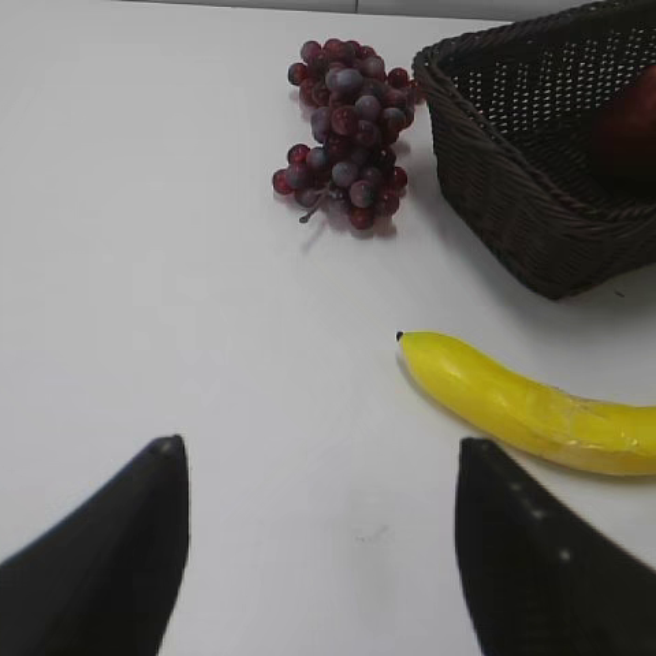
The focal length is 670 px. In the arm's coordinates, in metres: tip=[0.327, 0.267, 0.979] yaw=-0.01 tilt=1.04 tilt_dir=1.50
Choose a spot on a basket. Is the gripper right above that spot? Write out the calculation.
Basket: at (513, 220)
Where the gripper would land: below the image
Gap right in the image ≈ 0.135 m
Gap up in the image ≈ 0.244 m
Image right, in the arm's axes = (cos(yaw), sin(yaw)) = (cos(-0.01), sin(-0.01)) = (1.000, -0.010)
Image up, in the arm's axes = (-sin(yaw), cos(yaw)) = (0.010, 1.000)
Move = gap right × image right + gap up × image up = 0.135 × (1.000, -0.010) + 0.244 × (0.010, 1.000) = (0.137, 0.243) m
Goal = tip + move = (0.327, 0.267) + (0.137, 0.243) = (0.464, 0.510) m
Length of the move = √(0.137² + 0.243²) = 0.279 m
Lined up (within 0.02 m)? 0.279 ≥ 0.02, so no
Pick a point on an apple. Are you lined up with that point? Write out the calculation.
Apple: at (652, 115)
Where the gripper would land: below the image
Gap right in the image ≈ 0.237 m
Gap up in the image ≈ 0.333 m
Image right, in the arm's axes = (cos(yaw), sin(yaw)) = (cos(-0.01), sin(-0.01)) = (1.000, -0.010)
Image up, in the arm's axes = (-sin(yaw), cos(yaw)) = (0.010, 1.000)
Move = gap right × image right + gap up × image up = 0.237 × (1.000, -0.010) + 0.333 × (0.010, 1.000) = (0.240, 0.331) m
Goal = tip + move = (0.327, 0.267) + (0.240, 0.331) = (0.567, 0.598) m
Length of the move = √(0.240² + 0.331²) = 0.409 m
Lined up (within 0.02 m)? 0.409 ≥ 0.02, so no
